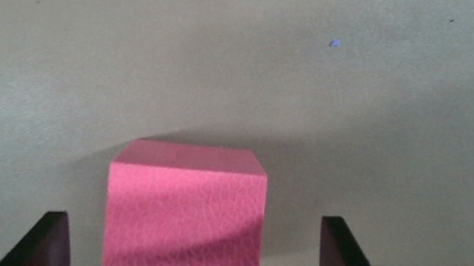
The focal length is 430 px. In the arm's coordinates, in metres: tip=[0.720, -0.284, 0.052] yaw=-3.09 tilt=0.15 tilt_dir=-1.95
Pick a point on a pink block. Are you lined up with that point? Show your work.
Pink block: at (186, 206)
Spot straight below the gripper: (195, 238)
Gap right in the image: about -0.003 m
Gap up in the image: about 0.013 m
Image right, in the arm's axes = (cos(yaw), sin(yaw)) = (cos(-3.09), sin(-3.09)) = (-0.999, -0.052)
Image up, in the arm's axes = (-sin(yaw), cos(yaw)) = (0.052, -0.999)
Move = gap right * image right + gap up * image up = -0.003 * (-0.999, -0.052) + 0.013 * (0.052, -0.999) = (0.004, -0.013) m
Target = tip + move = (0.720, -0.284) + (0.004, -0.013) = (0.724, -0.297) m
Length of the move = sqrt(0.004^2 + (-0.013)^2) = 0.014 m
Lined up (within 0.02 m)? 0.014 < 0.02, so yes
